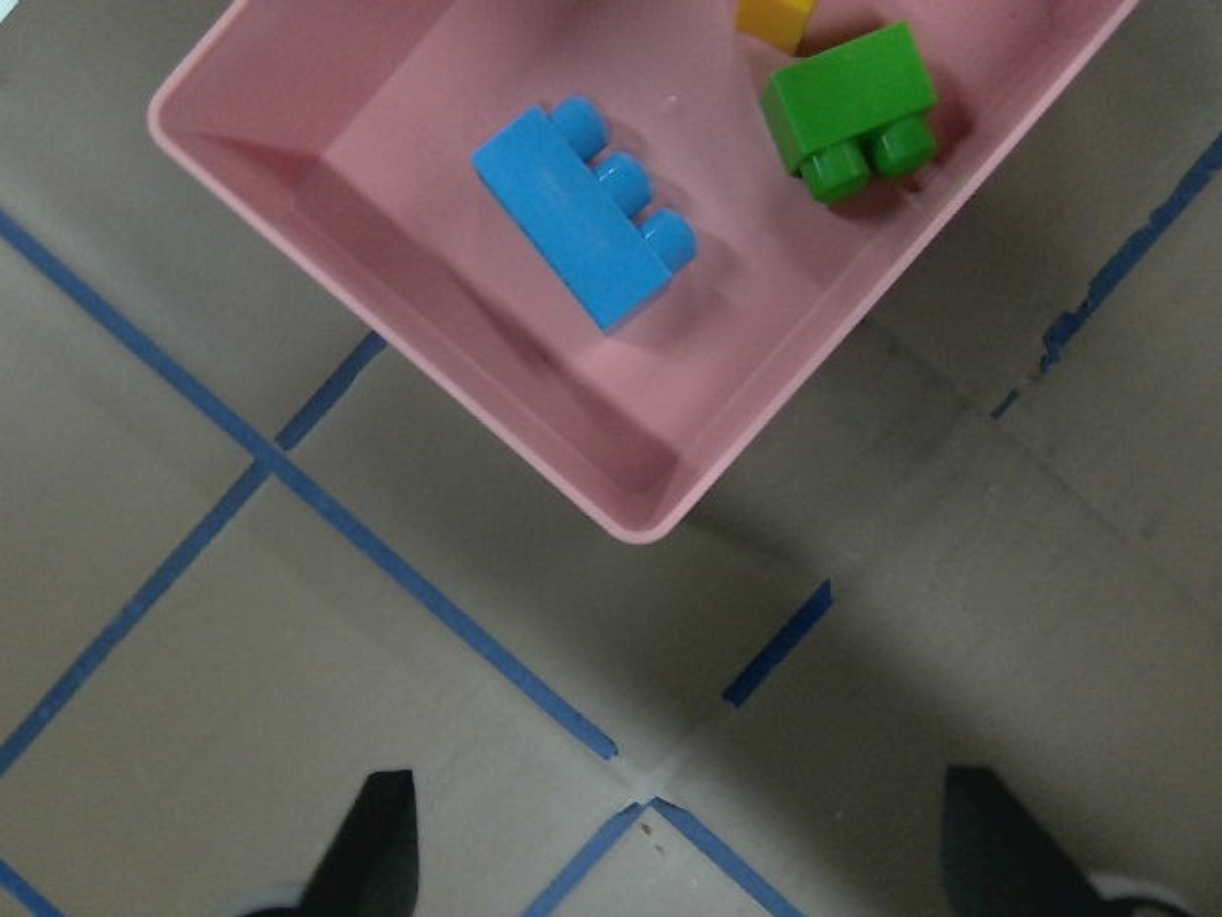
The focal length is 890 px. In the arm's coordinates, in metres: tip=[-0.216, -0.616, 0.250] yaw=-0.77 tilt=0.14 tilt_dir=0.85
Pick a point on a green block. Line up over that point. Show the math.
Green block: pixel (846, 109)
Spot straight below the gripper: (652, 600)
Gap right in the picture ≈ 0.086 m
Gap up in the picture ≈ 0.210 m
Picture right, in the arm's axes = (cos(yaw), sin(yaw)) = (cos(-0.77), sin(-0.77)) = (0.718, -0.696)
Picture up, in the arm's axes = (-sin(yaw), cos(yaw)) = (0.696, 0.718)
Move = gap right × picture right + gap up × picture up = 0.086 × (0.718, -0.696) + 0.210 × (0.696, 0.718) = (0.208, 0.091) m
New position = tip + move = (-0.216, -0.616) + (0.208, 0.091) = (-0.008, -0.525) m
Distance to move = √(0.208² + 0.091²) = 0.227 m
Lined up before the move (within 0.02 m)? 0.227 ≥ 0.02, so no
